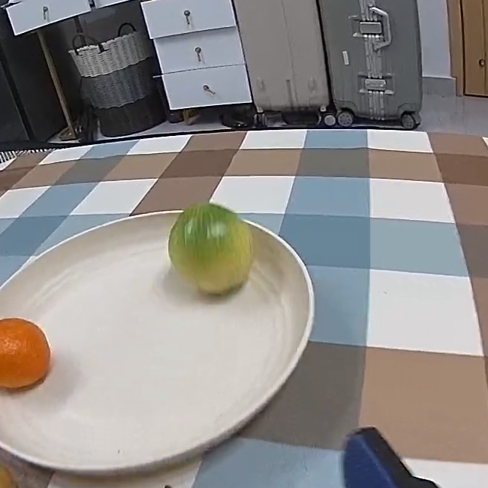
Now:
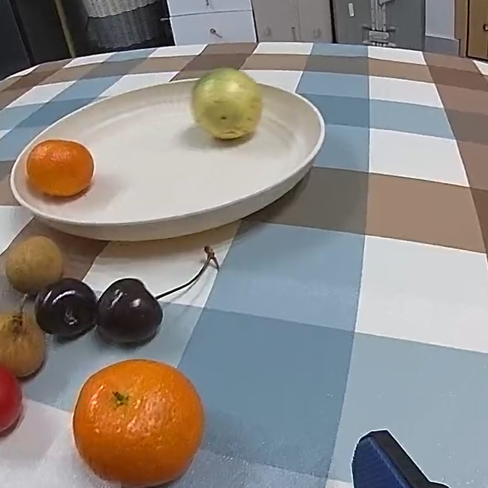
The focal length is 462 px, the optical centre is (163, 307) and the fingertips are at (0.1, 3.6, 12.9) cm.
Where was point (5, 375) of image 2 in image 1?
out of view
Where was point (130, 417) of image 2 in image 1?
out of view
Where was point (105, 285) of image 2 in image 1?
out of view
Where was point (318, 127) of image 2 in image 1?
[308, 298]
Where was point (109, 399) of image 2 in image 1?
out of view
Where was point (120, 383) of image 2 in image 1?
out of view
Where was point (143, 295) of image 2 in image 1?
out of view
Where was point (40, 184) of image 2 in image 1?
out of view
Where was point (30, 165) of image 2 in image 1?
out of view
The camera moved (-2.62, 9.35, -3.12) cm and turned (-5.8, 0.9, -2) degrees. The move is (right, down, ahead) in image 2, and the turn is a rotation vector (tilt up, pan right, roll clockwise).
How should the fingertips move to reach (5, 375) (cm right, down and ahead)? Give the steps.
In image 1: out of view, so can't triangulate
Depth: about 18.8 cm
Right of the camera: about -6.8 cm
Down from the camera: about 2.9 cm
From the fingertips = (right, down, depth) - fingertips = (-6.8, 2.9, 18.8) - (0.1, 3.6, 12.9) = (-6.9, -0.7, 5.9) cm
If I closed now, would that point be between the fingertips? no
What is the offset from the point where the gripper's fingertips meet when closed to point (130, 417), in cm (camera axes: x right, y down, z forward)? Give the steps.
In image 1: out of view, so can't triangulate
Depth: about 14.8 cm
Right of the camera = (x - centre x) * depth / focal length = (130 - 163) * 14.8 / 462 = -1.1 cm
Down from the camera = (y - centre y) * depth / focal length = (417 - 307) * 14.8 / 462 = 3.5 cm
From the fingertips = (right, down, depth) - fingertips = (-1.1, 3.5, 14.8) - (0.1, 3.6, 12.9) = (-1.2, -0.1, 1.9) cm
If I closed now, would that point be between the fingertips? no
